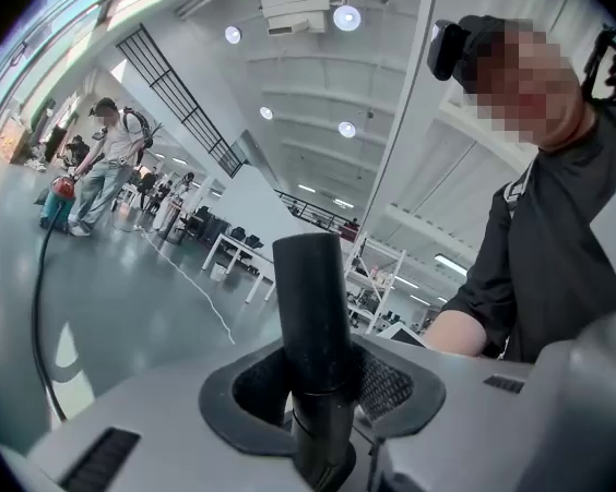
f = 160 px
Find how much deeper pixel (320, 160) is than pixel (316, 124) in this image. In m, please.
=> 1.84 meters.
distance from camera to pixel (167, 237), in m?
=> 3.23 meters.
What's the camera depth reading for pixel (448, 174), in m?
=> 1.48 meters.
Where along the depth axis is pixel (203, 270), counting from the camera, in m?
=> 2.72 meters.
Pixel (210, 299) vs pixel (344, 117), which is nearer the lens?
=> Pixel (210, 299).
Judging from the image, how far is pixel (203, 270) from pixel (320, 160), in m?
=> 7.26 meters.
